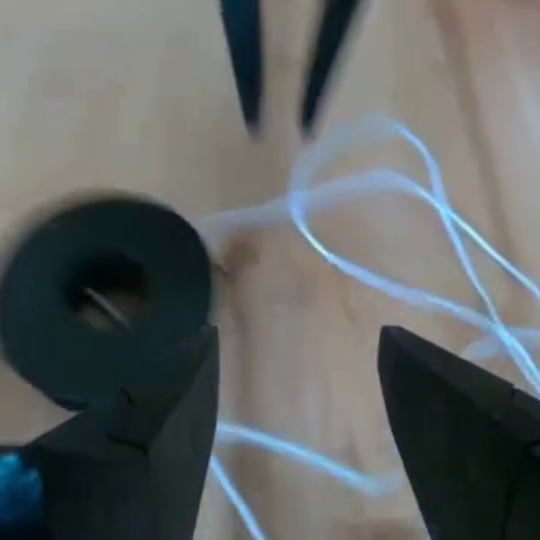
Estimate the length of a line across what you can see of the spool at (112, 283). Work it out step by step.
Physical size ≈ 6.6 cm
Opposite edges: (36, 386), (169, 208)
Size in pixels = sqrt((169 - 36)^2 + (386 - 208)^2) = 222 px
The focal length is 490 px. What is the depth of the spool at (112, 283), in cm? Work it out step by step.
Distance from the camera = focal length * physical size / size in pixels = 490 * 6.6 / 222 = 14.6 cm
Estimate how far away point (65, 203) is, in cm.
19.2
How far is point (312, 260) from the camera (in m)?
0.201
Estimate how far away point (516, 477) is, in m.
0.060
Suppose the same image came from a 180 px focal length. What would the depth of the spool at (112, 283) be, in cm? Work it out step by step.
Distance from the camera = focal length * physical size / size in pixels = 180 * 6.6 / 222 = 5.4 cm
